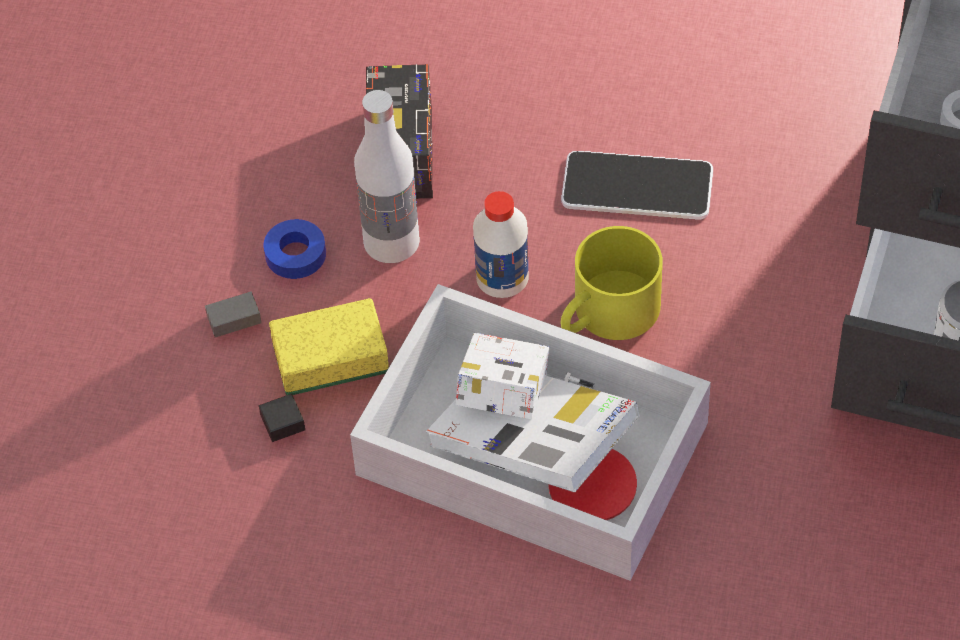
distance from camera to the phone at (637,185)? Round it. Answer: about 2.8 m
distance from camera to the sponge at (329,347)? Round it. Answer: about 2.6 m
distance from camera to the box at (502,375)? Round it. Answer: about 2.5 m
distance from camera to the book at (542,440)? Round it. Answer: about 2.5 m
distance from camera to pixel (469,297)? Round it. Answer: about 2.6 m
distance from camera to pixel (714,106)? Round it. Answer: about 2.9 m
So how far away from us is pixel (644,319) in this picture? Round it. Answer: about 2.7 m
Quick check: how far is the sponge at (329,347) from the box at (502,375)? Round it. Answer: about 0.2 m
